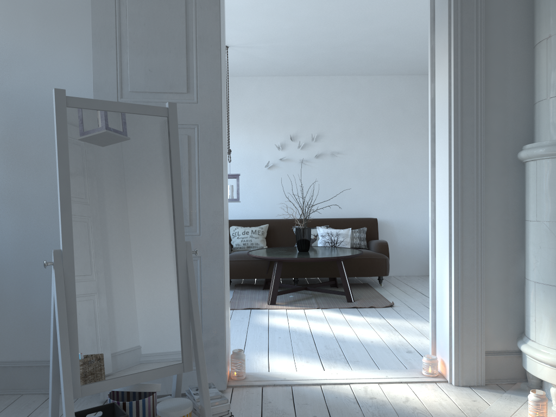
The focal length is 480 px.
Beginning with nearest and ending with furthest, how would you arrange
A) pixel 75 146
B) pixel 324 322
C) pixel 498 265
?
1. pixel 75 146
2. pixel 498 265
3. pixel 324 322

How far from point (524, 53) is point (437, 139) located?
25.9 inches

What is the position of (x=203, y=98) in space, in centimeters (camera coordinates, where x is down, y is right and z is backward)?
(-64, -40, -261)

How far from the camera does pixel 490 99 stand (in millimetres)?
2752

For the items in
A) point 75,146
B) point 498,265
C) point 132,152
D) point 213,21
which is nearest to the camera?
point 75,146

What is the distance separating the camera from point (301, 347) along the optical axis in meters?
3.52

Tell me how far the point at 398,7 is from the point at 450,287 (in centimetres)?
281

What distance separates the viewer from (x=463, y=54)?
2.69 metres

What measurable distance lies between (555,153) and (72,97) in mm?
2172

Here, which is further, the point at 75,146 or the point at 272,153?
the point at 272,153

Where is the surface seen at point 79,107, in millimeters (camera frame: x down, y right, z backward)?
(-417, -758, -1833)

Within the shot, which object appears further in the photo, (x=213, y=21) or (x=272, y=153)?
(x=272, y=153)

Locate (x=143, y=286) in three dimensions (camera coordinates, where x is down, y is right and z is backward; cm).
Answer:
(28, -54, -193)

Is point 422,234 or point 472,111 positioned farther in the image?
point 422,234

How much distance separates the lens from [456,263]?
2.73 meters

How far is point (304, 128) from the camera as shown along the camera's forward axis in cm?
670

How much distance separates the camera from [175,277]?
79.3 inches

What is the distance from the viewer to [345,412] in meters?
2.41

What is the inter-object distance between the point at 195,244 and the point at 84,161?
914 millimetres

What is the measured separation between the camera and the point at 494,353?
279cm

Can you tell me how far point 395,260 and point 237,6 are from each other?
4.05 m

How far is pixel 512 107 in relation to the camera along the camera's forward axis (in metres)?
2.76

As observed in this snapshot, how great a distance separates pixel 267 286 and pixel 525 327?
358cm
